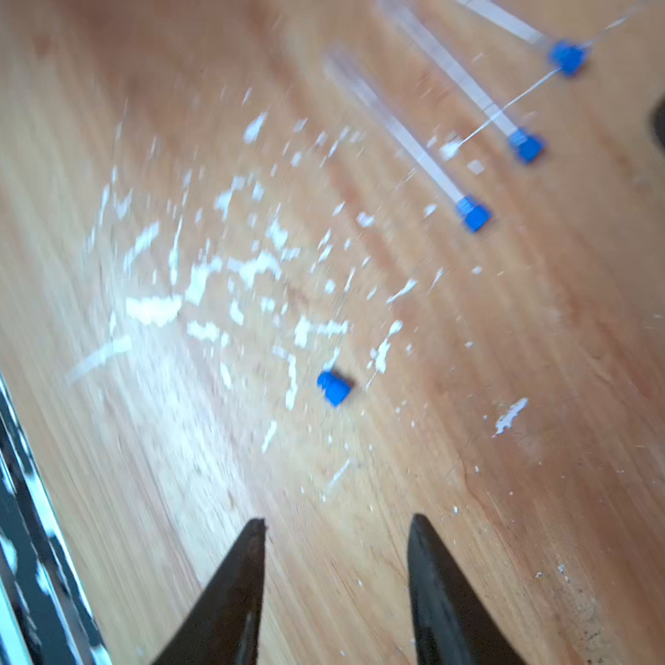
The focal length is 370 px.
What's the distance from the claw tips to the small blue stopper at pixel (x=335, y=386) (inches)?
About 5.9 in.
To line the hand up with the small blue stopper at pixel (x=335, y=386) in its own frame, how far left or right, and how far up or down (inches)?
Left by 0.1 in, down by 2.2 in.
